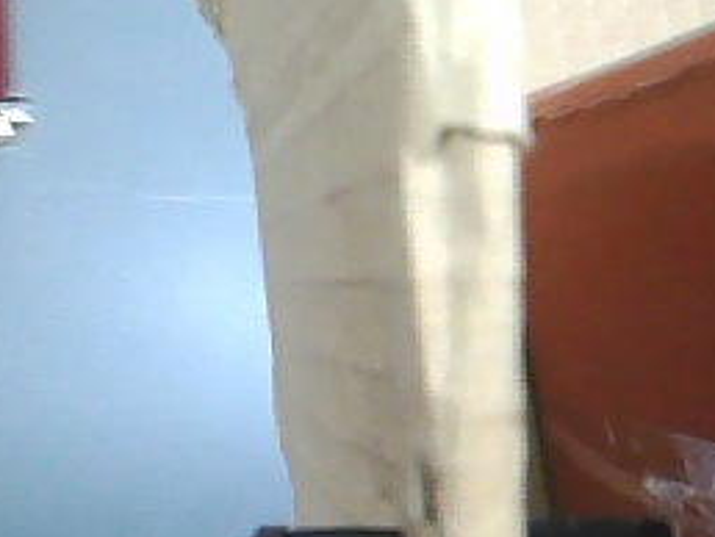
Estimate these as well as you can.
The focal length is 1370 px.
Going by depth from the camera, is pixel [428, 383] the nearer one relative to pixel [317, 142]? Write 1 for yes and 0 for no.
1
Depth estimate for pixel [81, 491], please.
44.9 inches from the camera.
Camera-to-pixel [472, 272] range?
That's 3.8 inches.
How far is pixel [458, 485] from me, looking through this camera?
3.6 inches from the camera.
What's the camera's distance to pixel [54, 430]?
45.2 inches from the camera.
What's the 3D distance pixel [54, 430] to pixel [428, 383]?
About 42.9 inches.
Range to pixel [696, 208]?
I'd estimate 7.3 inches.
